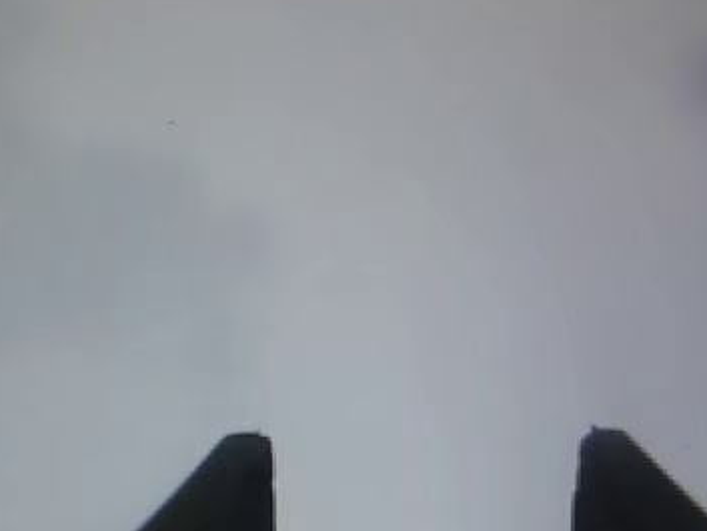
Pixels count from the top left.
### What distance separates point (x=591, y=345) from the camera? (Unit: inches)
~13.9 inches

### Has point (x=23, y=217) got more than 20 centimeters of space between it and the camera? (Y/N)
Y

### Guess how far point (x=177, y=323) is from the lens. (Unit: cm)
~38.6 centimeters

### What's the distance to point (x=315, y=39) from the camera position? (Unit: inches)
~15.2 inches

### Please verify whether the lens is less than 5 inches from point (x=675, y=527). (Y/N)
Y

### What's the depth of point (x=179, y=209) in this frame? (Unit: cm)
~39.0 centimeters

